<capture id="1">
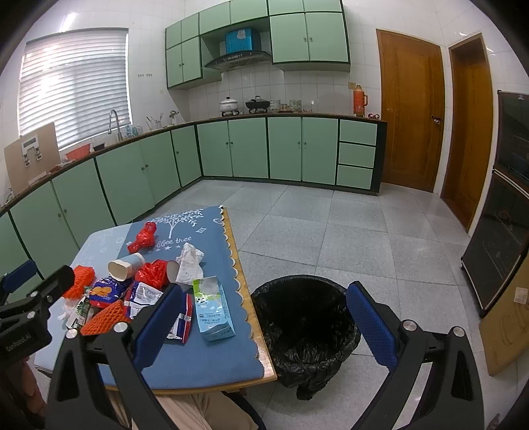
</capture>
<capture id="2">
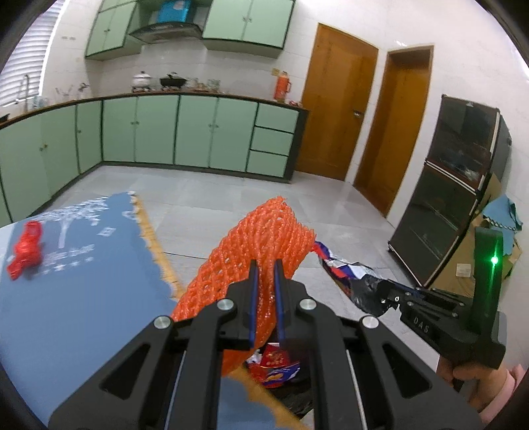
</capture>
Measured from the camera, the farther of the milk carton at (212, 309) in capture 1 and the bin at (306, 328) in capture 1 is the bin.
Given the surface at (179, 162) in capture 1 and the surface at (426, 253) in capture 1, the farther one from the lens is the surface at (179, 162) in capture 1.
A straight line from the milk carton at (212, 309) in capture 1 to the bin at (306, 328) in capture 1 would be 52.0 centimetres long.
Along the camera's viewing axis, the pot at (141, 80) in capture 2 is 149.3 centimetres out.
